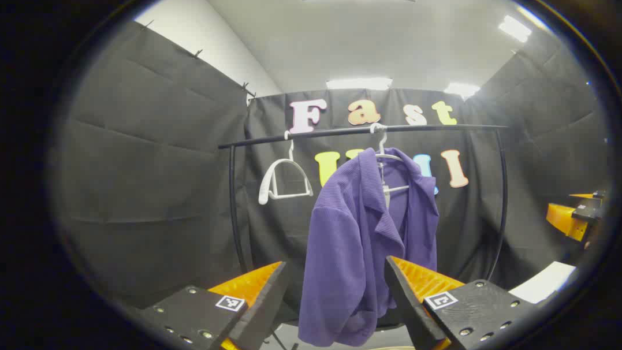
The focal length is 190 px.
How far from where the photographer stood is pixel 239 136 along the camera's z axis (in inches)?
57.07

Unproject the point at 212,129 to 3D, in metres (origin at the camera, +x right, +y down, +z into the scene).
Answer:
(-0.712, -0.361, 1.154)

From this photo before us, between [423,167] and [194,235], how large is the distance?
1.401 meters

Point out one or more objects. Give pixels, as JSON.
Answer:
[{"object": "hanger", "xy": [383, 155]}, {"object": "rail", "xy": [364, 130]}]

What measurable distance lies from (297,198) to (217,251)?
2.188 ft

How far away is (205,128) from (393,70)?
2.584 m

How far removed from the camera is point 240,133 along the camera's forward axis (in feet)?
4.807

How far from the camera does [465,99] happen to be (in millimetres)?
954

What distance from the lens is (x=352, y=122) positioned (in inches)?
54.52

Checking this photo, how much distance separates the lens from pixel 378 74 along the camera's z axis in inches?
90.33

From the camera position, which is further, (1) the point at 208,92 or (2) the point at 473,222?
(1) the point at 208,92

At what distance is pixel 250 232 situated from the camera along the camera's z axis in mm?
1216

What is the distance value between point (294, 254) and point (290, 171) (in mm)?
667

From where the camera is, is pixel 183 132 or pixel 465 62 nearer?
pixel 183 132

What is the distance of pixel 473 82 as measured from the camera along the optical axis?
1624mm

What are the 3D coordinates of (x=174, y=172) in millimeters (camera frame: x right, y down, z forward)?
(-749, -3, 807)

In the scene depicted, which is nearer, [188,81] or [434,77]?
[188,81]

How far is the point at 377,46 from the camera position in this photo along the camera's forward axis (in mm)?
1684
